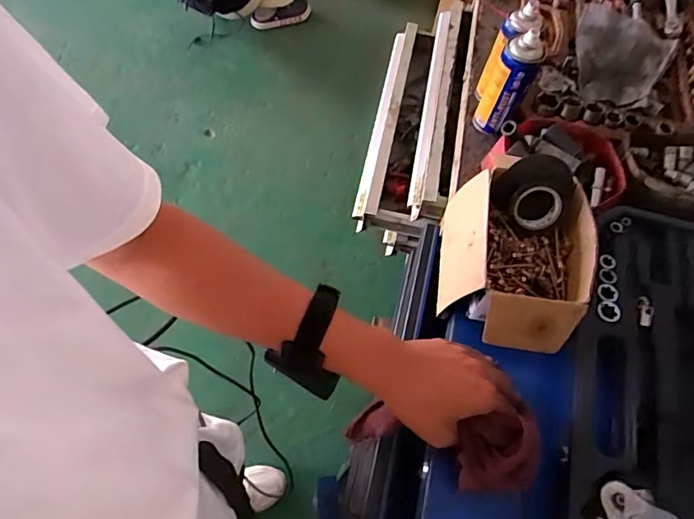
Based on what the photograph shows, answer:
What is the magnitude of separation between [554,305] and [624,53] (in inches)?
29.66

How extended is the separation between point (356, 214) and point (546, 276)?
528mm

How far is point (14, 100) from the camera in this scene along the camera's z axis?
25.3 centimetres

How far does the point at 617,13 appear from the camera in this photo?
40.94 inches

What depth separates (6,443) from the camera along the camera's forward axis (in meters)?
0.231

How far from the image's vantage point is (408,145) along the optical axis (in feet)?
3.588

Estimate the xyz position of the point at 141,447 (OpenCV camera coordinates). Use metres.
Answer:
(-0.139, 0.127, 0.332)

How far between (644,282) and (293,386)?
109.2 cm

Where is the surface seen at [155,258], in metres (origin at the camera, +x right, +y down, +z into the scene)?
(-0.148, -0.001, 0.378)

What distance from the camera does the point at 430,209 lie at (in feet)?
3.054

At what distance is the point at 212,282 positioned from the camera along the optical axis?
0.389 metres

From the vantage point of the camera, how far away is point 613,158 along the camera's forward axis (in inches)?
32.35

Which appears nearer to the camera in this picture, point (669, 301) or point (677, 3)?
point (669, 301)

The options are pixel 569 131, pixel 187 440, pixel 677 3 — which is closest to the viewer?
pixel 187 440

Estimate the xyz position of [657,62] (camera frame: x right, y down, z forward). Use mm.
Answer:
(609, -387, 962)

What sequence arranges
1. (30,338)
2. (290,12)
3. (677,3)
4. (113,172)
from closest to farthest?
(30,338)
(113,172)
(677,3)
(290,12)

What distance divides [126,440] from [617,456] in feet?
1.378

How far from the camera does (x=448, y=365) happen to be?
423mm

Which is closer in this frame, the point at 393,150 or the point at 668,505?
the point at 668,505

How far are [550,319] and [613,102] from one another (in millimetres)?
632

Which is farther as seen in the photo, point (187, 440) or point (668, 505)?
point (668, 505)

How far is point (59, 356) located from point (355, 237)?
1.465 meters

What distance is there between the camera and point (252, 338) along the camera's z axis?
41.4 centimetres
